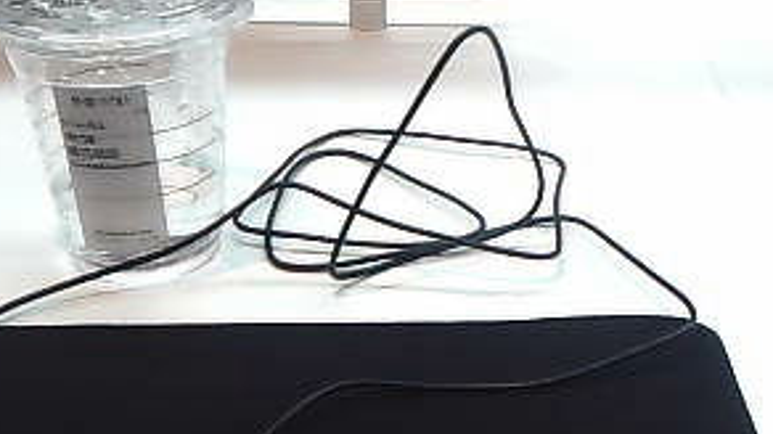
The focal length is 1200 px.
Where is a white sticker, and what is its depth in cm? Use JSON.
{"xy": [104, 120], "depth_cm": 42.7}
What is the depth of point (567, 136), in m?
0.597
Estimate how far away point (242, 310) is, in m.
0.448
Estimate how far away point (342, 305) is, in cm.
45.3
